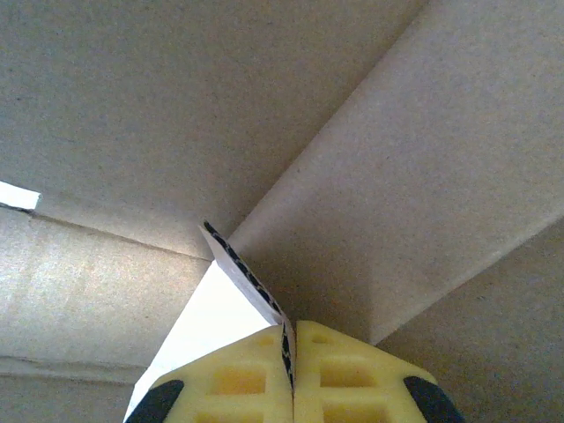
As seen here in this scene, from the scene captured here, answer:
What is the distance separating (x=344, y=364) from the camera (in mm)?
70

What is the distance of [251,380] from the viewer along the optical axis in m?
0.070

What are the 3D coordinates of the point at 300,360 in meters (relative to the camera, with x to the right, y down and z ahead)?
(0.003, 0.030, 0.069)

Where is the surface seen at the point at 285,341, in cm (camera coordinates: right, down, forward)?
(0.0, 2.8, 7.6)

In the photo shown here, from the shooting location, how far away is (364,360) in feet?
0.227

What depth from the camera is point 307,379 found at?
0.063 meters

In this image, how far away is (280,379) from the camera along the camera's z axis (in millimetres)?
63

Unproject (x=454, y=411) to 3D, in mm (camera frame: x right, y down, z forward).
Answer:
(26, 31, 53)

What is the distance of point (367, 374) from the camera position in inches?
2.63

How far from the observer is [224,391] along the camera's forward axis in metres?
0.065

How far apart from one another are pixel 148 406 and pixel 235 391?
0.017m

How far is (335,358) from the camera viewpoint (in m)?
0.070

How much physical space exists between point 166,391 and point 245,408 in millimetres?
14

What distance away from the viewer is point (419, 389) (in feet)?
0.192
